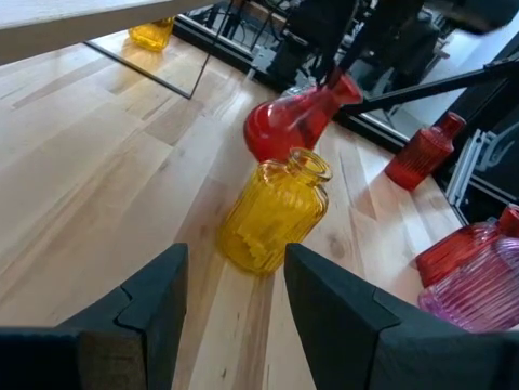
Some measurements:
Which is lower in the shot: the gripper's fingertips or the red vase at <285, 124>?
the gripper's fingertips
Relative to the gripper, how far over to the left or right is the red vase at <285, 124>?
right 5.4 cm
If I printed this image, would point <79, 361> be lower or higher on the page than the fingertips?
lower
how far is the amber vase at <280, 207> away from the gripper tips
14.5 cm
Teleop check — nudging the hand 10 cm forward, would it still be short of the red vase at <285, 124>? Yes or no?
yes
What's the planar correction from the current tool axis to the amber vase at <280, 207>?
right 3.9 cm / down 3.6 cm
